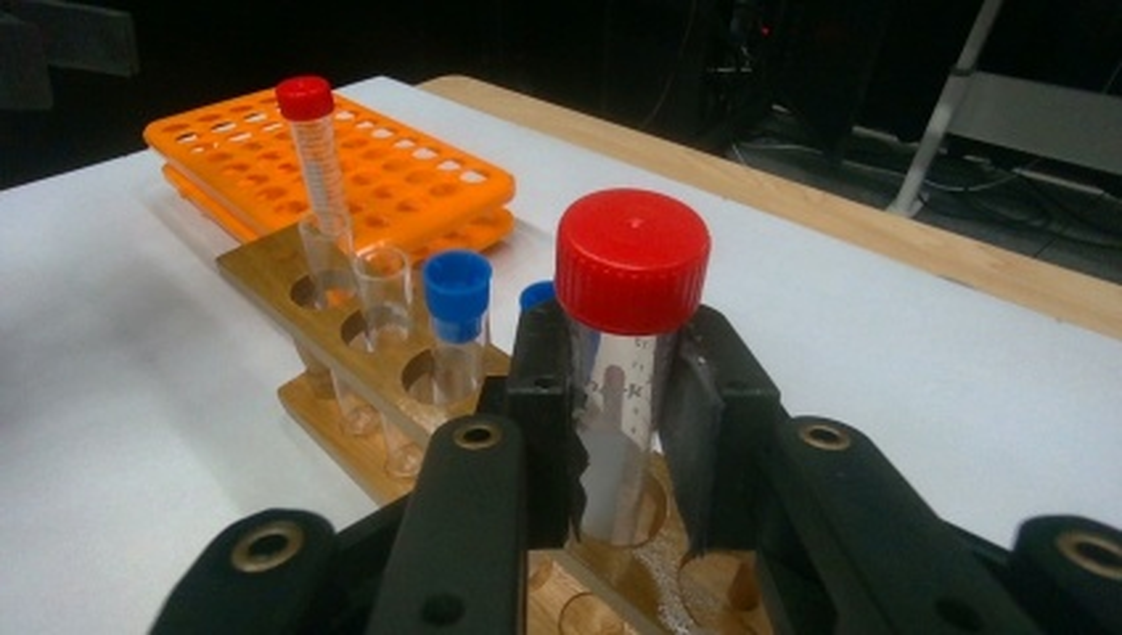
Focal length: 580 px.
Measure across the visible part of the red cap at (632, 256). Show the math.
Physical size ≈ 1.8 cm
Edges: (632, 191), (632, 334)
Size in the image = 334 - 191 = 143 px
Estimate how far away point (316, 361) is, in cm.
23.2
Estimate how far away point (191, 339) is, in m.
0.294
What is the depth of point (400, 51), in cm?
133.7
